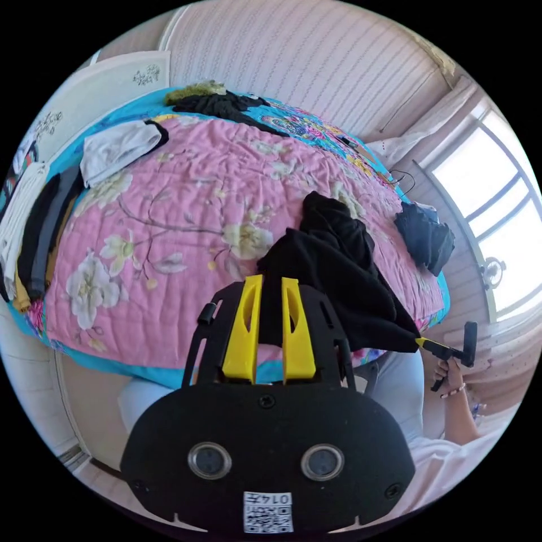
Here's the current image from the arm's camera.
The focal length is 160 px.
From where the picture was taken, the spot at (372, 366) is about 55.9 cm away.
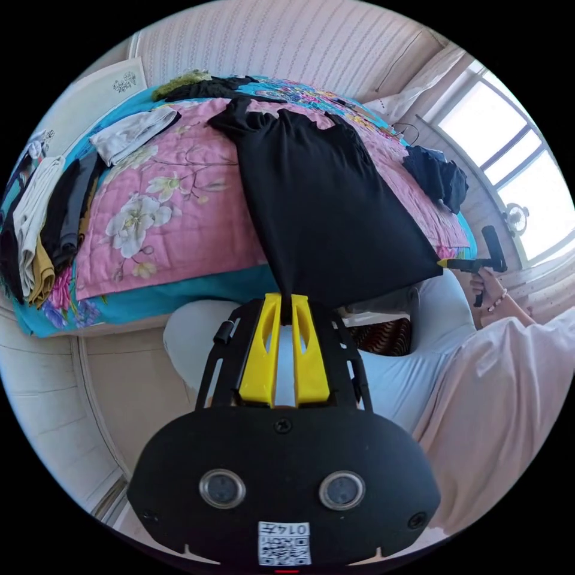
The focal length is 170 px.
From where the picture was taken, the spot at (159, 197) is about 27.7 cm away.
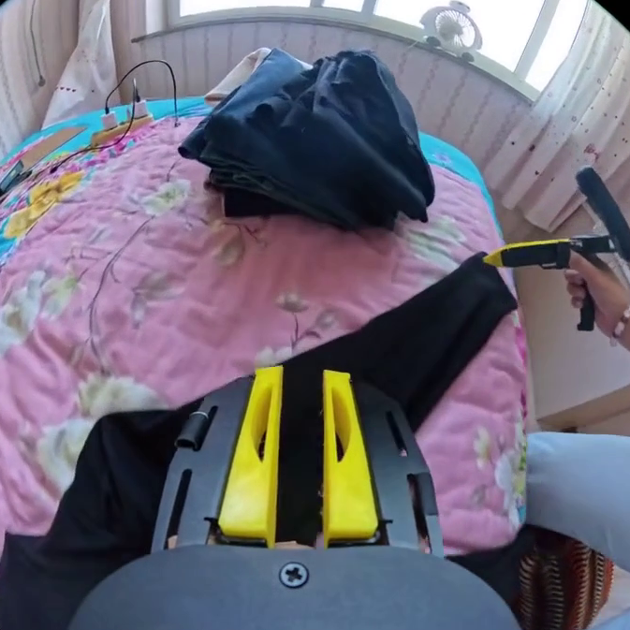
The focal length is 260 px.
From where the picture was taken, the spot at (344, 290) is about 38.6 cm away.
